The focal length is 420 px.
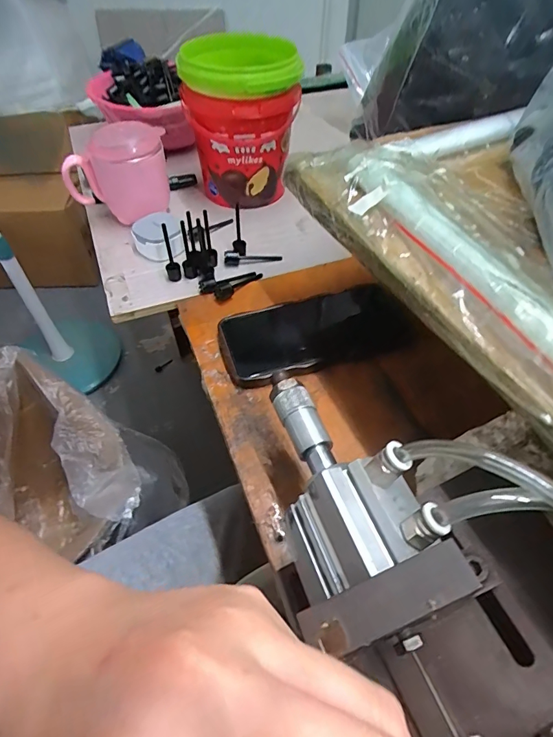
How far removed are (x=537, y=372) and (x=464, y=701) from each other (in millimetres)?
153

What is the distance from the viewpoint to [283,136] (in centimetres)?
48.3

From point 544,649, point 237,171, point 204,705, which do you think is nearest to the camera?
point 204,705

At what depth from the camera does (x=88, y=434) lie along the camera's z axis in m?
0.66

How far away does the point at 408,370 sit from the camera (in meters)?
0.36

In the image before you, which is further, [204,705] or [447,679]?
[447,679]

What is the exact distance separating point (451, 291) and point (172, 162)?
21.65 inches

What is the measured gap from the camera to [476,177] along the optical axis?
0.31 meters

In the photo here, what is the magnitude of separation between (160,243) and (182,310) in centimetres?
9.0

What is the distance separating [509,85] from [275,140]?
0.23 meters

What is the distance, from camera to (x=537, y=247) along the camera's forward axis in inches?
9.59

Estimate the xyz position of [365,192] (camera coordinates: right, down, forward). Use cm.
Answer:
(5.9, -11.7, 28.1)

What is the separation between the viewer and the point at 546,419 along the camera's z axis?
176 mm

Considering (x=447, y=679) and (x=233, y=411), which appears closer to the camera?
(x=447, y=679)

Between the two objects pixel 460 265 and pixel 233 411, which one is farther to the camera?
pixel 233 411

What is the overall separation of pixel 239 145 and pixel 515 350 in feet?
1.30

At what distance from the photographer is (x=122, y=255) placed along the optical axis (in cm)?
47.9

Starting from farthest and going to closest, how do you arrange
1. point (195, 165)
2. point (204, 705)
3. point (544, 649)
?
point (195, 165)
point (544, 649)
point (204, 705)

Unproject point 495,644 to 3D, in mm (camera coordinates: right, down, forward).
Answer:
(104, 132, 201)

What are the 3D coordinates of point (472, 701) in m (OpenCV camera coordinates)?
(0.089, 0.151, 0.192)

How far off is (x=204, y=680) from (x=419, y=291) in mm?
203

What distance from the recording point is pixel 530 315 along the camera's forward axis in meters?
0.20

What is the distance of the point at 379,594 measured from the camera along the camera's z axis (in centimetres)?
16.6
